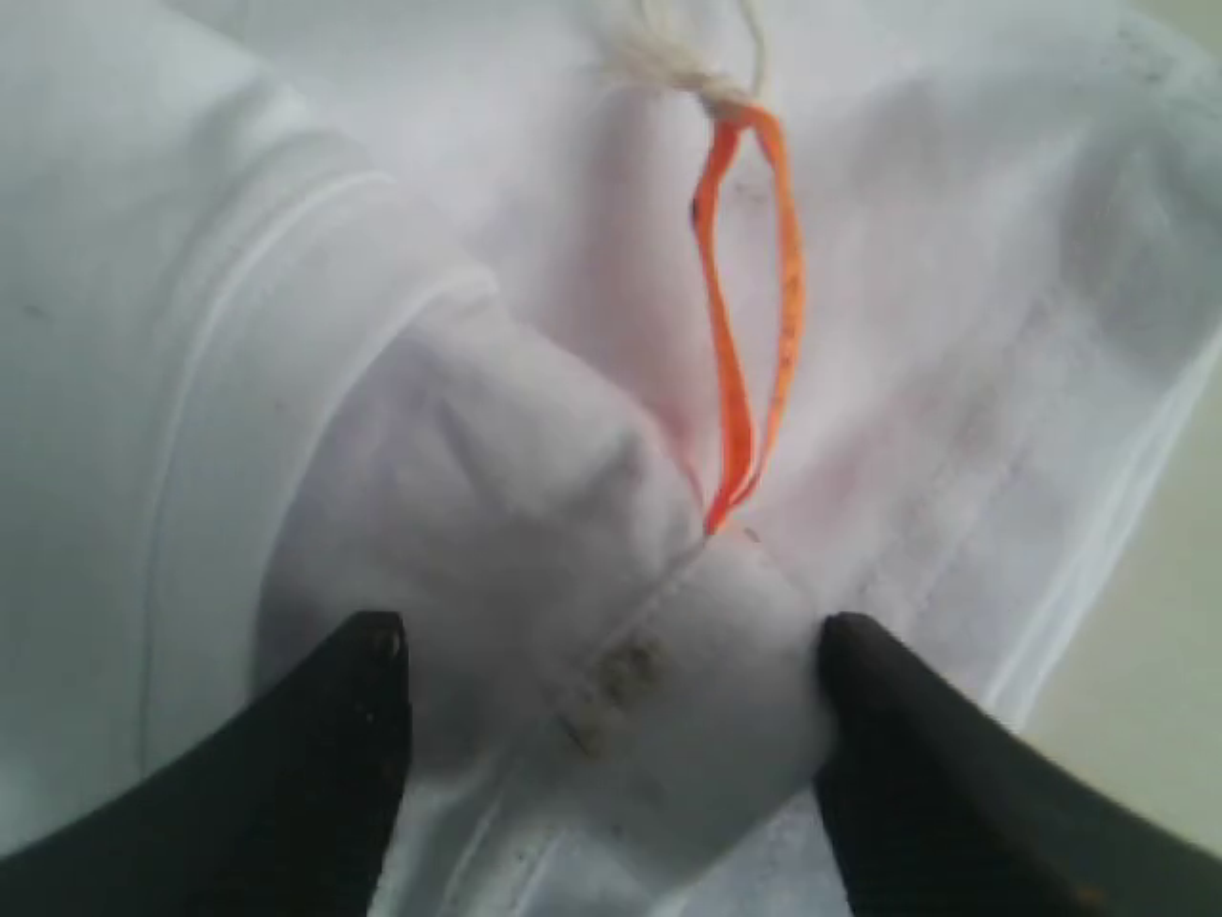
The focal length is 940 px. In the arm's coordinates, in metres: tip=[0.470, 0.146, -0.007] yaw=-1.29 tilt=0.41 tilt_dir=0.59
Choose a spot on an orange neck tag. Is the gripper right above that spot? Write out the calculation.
Orange neck tag: pixel (739, 478)
Spot straight below the gripper: (604, 673)
Offset right in the image ≈ 0.018 m
Offset up in the image ≈ 0.025 m
Image right, in the arm's axes = (cos(yaw), sin(yaw)) = (cos(-1.29), sin(-1.29)) = (0.277, -0.961)
Image up, in the arm's axes = (-sin(yaw), cos(yaw)) = (0.961, 0.277)
Move = offset right · image right + offset up · image up = 0.018 · (0.277, -0.961) + 0.025 · (0.961, 0.277) = (0.029, -0.010) m
Goal = tip + move = (0.470, 0.146) + (0.029, -0.010) = (0.499, 0.136) m
Distance to move = √(0.029² + (-0.010)²) = 0.031 m
Lined up (within 0.02 m)? 0.031 ≥ 0.02, so no
